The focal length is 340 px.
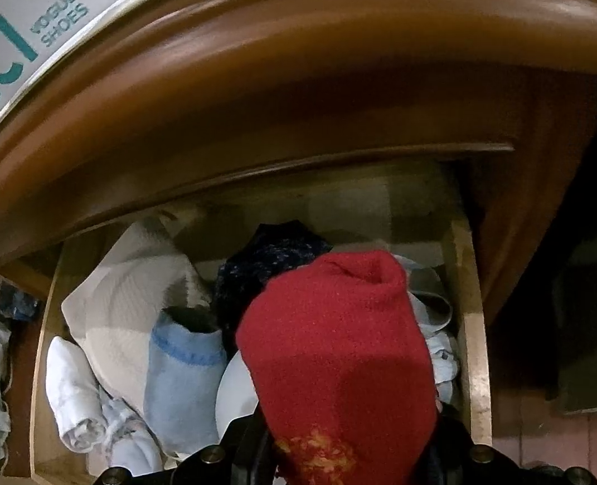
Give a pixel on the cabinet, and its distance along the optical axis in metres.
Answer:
[348, 62], 0.057 metres

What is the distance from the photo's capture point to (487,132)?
10.5 cm

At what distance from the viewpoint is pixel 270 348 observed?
0.092 m

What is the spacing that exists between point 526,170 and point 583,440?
0.475 m

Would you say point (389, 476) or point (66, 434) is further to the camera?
point (66, 434)

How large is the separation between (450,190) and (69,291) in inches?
14.02

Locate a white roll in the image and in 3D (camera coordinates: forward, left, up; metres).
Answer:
(72, 397), at (0.225, 0.200, -0.118)

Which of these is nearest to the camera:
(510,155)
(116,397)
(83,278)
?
(510,155)

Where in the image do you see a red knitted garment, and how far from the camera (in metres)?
[342, 368], 0.085 metres

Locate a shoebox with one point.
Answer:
(14,35)

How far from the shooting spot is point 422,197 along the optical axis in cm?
27.3

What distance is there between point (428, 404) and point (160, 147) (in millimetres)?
129

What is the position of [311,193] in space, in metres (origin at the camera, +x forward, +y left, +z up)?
(0.310, -0.011, 0.045)

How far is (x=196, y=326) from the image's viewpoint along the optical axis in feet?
0.712

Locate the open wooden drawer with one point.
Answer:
(476, 368)

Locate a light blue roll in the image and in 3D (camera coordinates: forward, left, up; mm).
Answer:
[183, 375], at (195, 74, -79)

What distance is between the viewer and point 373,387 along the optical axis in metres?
0.083

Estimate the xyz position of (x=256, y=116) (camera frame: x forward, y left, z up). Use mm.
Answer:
(110, 15, 43)

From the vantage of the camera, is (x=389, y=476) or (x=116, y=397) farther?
(x=116, y=397)

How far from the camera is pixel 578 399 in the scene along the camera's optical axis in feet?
0.759

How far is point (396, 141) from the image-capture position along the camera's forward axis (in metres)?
0.117

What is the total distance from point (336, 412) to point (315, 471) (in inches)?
0.72

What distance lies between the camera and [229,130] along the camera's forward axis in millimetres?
116
